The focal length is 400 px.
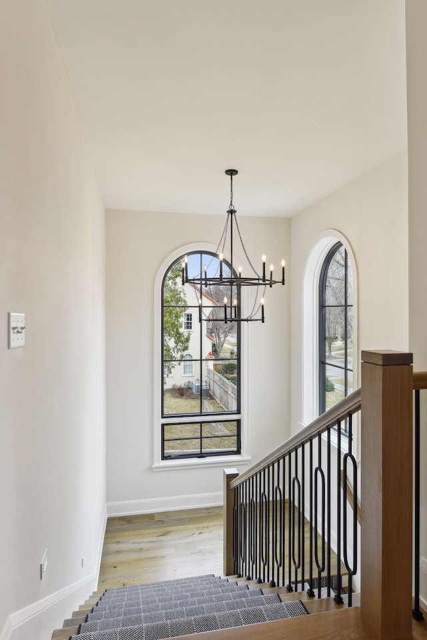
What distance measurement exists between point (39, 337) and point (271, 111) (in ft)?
5.93

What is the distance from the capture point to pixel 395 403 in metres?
1.17

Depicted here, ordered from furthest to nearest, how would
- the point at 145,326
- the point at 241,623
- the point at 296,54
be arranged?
1. the point at 145,326
2. the point at 296,54
3. the point at 241,623

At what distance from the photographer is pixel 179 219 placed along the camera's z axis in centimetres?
461

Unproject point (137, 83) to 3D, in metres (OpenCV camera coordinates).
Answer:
(-0.39, -1.22, 2.08)

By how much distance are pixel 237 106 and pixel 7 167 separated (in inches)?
61.1

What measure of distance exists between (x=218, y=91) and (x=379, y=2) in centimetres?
85

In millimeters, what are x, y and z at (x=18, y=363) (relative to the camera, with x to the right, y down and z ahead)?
(-613, 137, 1269)

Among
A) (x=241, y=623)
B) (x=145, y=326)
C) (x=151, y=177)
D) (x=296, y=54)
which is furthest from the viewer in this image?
(x=145, y=326)

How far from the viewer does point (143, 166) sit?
10.5 ft

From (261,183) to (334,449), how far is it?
2524 mm

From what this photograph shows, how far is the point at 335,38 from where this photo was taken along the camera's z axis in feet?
5.70

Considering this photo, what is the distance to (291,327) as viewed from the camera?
4.83m

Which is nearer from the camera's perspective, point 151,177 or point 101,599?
point 101,599

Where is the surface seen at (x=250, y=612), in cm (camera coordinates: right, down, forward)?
(13, 105, 145)

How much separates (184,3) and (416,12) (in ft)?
2.77

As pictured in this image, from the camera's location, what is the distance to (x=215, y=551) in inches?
150

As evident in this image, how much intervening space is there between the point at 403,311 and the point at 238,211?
232 centimetres

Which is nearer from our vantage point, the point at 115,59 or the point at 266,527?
the point at 115,59

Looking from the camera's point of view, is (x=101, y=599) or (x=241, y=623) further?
(x=101, y=599)

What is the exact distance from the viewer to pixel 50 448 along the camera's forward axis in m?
1.72

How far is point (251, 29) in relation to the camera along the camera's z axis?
1.68 m

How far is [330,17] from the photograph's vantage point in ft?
5.30
